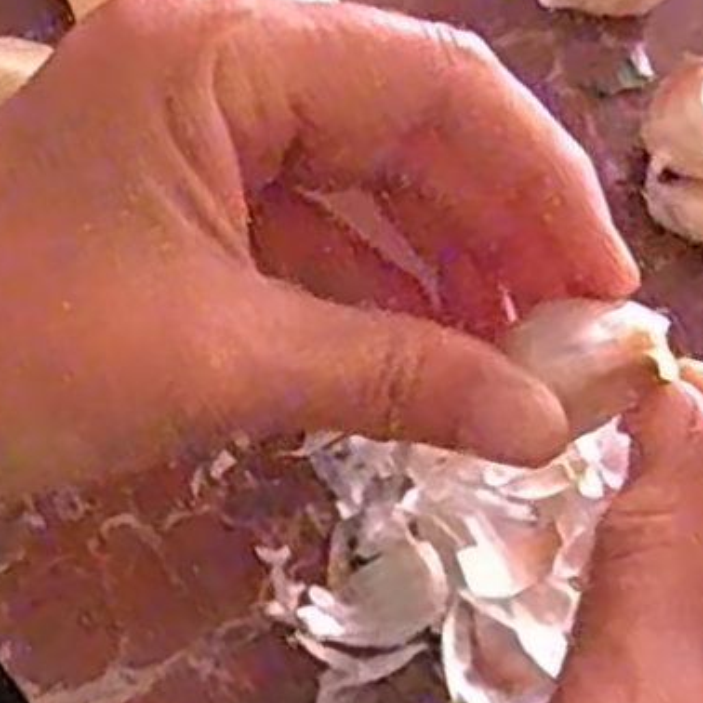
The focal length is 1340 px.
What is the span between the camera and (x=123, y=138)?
0.207 meters

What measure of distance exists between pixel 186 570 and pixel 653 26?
178 mm

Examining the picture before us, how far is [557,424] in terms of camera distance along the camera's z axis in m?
0.220

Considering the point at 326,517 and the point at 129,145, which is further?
the point at 326,517

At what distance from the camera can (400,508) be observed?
0.290m

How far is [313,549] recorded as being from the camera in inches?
11.55

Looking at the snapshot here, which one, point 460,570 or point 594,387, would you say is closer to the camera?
point 594,387

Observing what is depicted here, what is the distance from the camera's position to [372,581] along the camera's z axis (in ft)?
0.944

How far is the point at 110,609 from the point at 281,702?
0.041 metres

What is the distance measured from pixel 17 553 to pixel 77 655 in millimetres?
26

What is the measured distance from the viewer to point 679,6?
1.119ft

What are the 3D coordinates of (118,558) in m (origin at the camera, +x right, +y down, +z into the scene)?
(-0.050, 0.045, 0.289)

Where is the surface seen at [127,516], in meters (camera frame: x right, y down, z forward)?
(-0.049, 0.036, 0.292)

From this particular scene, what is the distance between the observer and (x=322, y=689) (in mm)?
282

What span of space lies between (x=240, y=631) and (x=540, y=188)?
0.120m

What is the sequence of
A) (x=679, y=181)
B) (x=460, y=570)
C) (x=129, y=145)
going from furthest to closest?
1. (x=679, y=181)
2. (x=460, y=570)
3. (x=129, y=145)

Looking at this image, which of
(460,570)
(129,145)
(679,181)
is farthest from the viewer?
(679,181)

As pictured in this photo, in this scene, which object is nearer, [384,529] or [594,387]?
[594,387]

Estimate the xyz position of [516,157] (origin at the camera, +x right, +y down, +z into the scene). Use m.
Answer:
(0.026, -0.031, 0.218)

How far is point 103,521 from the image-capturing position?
11.46 inches

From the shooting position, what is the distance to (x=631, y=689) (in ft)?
0.640

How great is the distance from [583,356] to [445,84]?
1.94 inches

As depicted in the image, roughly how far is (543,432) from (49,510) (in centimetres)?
12.0
